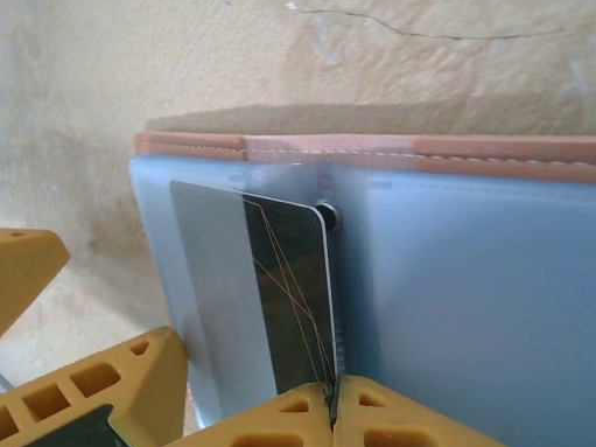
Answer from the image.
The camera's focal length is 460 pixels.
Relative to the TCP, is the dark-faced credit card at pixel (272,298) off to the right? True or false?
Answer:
False.
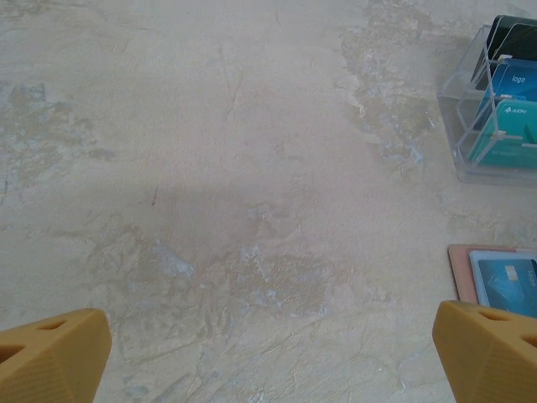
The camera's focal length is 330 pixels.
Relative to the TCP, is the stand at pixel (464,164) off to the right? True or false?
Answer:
True.
